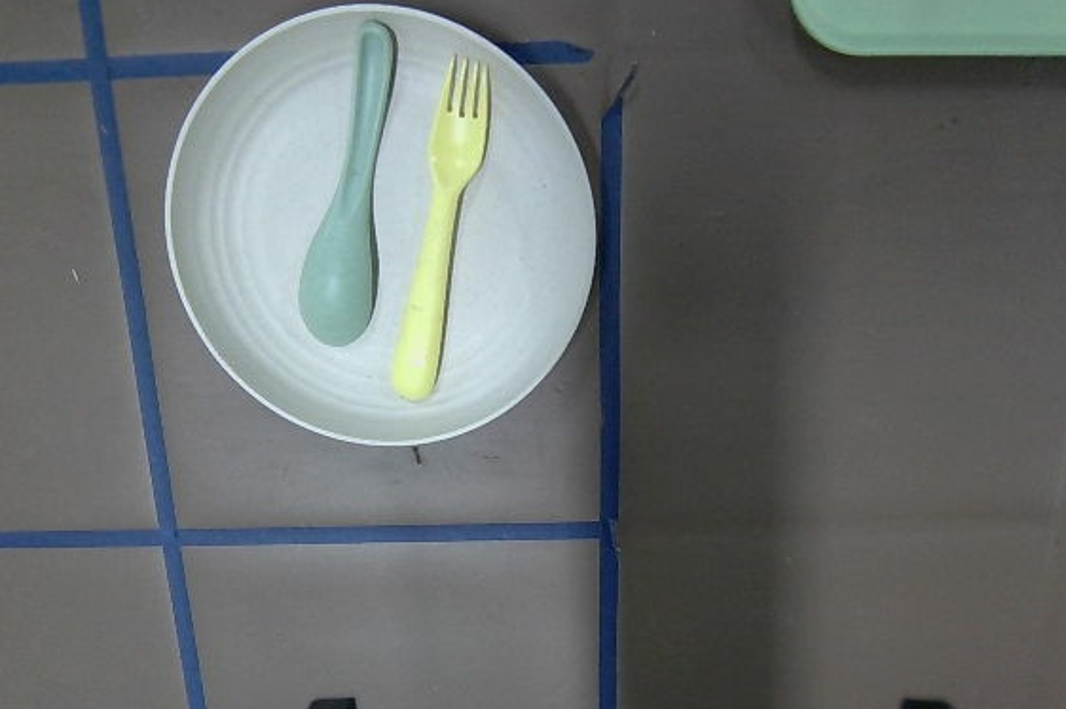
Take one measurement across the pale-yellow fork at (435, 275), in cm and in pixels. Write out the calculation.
Physical span: about 16.8 cm
Edge pixels: (415, 401), (472, 59)
Apparent span = sqrt((472 - 415)^2 + (401 - 59)^2) = 347 px
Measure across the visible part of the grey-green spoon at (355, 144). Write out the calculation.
Physical span: about 15.5 cm
Edge pixels: (331, 345), (371, 22)
Apparent span = sqrt((371 - 331)^2 + (345 - 22)^2) = 325 px
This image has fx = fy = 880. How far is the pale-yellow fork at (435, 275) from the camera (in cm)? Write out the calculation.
Distance from the camera = focal length * physical span / apparent span = 880 * 16.8 / 347 = 42.6 cm
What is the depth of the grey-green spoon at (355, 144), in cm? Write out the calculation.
Distance from the camera = focal length * physical span / apparent span = 880 * 15.5 / 325 = 42.0 cm
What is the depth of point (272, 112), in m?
0.422
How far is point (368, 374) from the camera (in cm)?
46.1
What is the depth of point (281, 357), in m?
0.458
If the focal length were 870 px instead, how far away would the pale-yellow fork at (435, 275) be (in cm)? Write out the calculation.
Distance from the camera = focal length * physical span / apparent span = 870 * 16.8 / 347 = 42.1 cm
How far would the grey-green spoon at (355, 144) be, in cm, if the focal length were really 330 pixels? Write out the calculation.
Distance from the camera = focal length * physical span / apparent span = 330 * 15.5 / 325 = 15.7 cm
